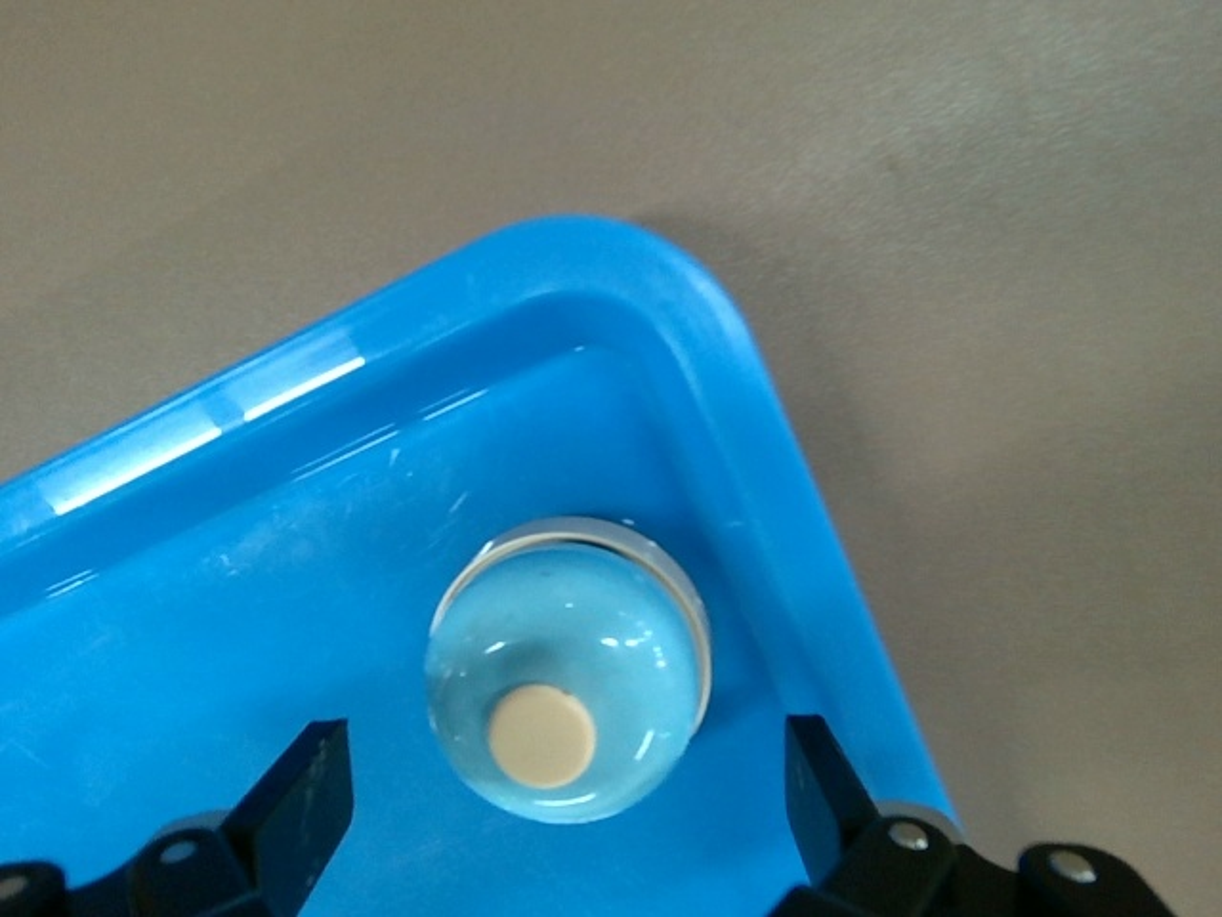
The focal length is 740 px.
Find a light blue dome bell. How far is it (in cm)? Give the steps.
Location: (569, 667)
Edges: (568, 518), (568, 824)
Apparent span = 824 − 518 = 306 px
Physical span ≈ 6.2 cm
Depth = focal length × physical span ÷ apparent span = 740 × 6.2 ÷ 306 = 15.0 cm
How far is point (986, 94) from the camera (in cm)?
14.9
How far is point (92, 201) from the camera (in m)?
0.173
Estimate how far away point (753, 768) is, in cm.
17.8
